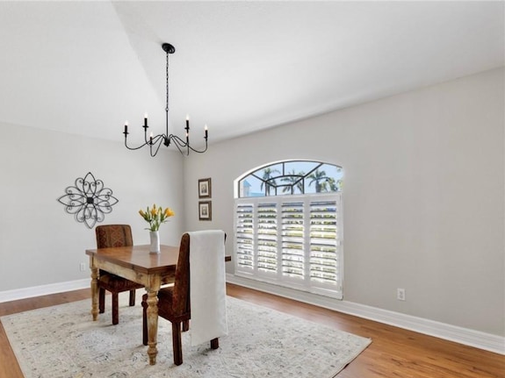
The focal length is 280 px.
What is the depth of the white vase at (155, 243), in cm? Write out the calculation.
Opposite edges: (154, 230), (155, 253)
Actual size ≈ 24.2 cm
Size in the image = sqrt((155 - 154)^2 + (253 - 230)^2) = 23 px
Depth = focal length * actual size / size in the image = 280 * 24.2 / 23 = 294.6 cm
